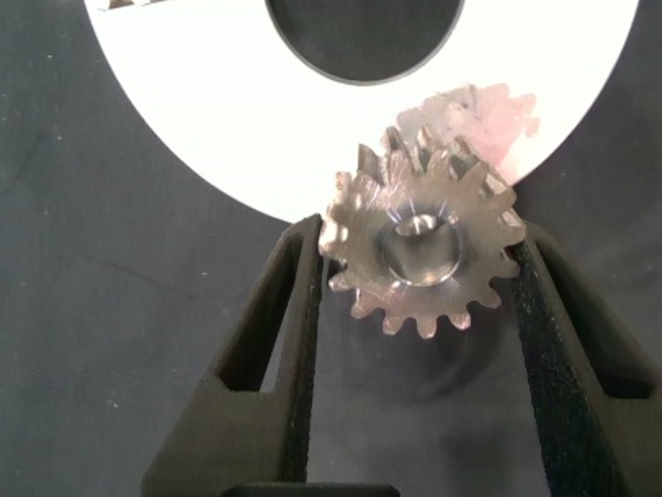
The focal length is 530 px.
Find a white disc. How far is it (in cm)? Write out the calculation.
Pixel: (265, 123)
Edges: (125, 89), (600, 89)
Span in pixels = 600 - 125 = 475 px
True span: about 12.7 cm
Depth = focal length * true span / span in pixels = 530 * 12.7 / 475 = 14.2 cm
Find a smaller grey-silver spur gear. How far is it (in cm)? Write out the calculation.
Pixel: (422, 224)
Edges: (326, 215), (506, 251)
Span in pixels = sqrt((506 - 326)^2 + (251 - 215)^2) = 184 px
True span: about 3.8 cm
Depth = focal length * true span / span in pixels = 530 * 3.8 / 184 = 10.9 cm
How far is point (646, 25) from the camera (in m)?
0.141
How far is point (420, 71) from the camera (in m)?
0.139
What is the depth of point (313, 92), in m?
0.139
